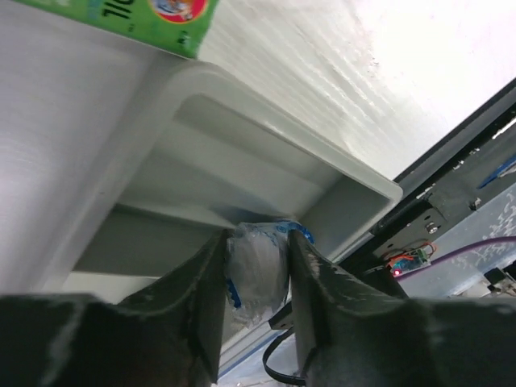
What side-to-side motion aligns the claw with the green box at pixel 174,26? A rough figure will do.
2 cm left
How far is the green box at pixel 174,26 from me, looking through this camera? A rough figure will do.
around 8 cm
